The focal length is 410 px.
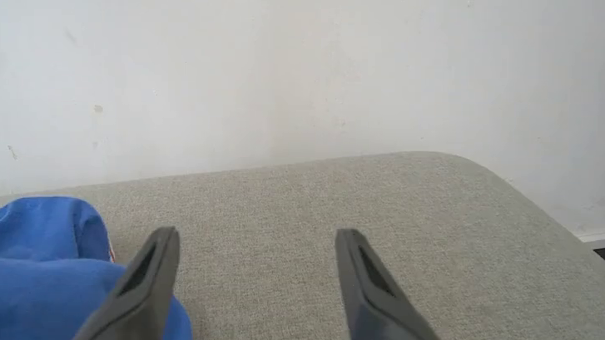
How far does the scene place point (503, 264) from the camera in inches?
12.29

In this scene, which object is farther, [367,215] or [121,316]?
[367,215]

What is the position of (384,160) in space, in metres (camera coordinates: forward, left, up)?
(0.465, -0.087, 0.009)

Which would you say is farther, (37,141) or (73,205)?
(37,141)

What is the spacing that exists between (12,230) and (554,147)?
0.689 meters

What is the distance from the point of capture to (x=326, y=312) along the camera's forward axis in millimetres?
257

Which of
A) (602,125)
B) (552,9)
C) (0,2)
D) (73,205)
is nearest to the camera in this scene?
(73,205)

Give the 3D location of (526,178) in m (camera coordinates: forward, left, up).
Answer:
(0.666, -0.340, -0.014)

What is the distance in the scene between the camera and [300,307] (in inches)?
10.19

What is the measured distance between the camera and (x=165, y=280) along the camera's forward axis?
8.9cm

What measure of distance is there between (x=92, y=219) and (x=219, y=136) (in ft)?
0.963

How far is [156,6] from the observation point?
43.9cm

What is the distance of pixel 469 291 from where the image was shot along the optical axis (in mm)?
284

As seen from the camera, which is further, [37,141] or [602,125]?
[602,125]

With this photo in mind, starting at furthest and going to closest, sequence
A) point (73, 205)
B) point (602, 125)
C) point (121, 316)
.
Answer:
point (602, 125), point (73, 205), point (121, 316)

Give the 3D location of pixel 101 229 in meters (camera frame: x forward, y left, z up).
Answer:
(0.256, 0.132, -0.039)

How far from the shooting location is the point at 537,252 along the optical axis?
0.332m

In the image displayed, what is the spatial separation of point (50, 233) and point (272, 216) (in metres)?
0.173

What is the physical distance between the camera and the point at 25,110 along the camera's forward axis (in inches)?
18.35

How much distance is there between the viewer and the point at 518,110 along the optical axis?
59.9 centimetres

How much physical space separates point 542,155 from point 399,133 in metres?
0.235

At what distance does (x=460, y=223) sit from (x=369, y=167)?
0.119 meters

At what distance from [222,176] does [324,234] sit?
0.474 feet
